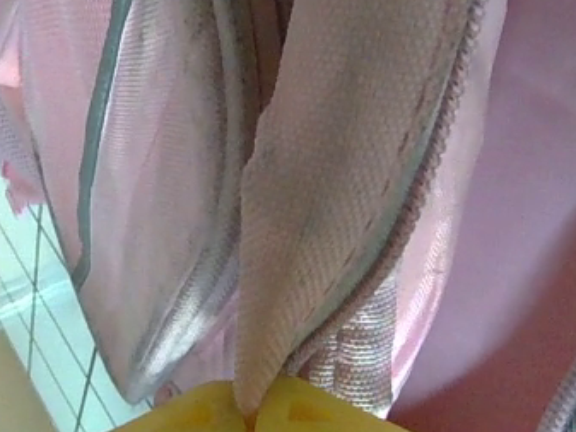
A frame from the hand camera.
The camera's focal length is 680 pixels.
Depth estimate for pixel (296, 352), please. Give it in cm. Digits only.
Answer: 9.3
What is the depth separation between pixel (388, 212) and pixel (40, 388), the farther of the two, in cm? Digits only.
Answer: 63.5
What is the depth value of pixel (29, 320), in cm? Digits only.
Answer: 65.2
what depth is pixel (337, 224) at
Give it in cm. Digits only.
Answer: 9.0
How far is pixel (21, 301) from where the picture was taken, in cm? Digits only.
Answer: 65.3
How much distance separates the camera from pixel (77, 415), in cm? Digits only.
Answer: 63.6
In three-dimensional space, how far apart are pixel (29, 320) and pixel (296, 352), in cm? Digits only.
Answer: 62.0
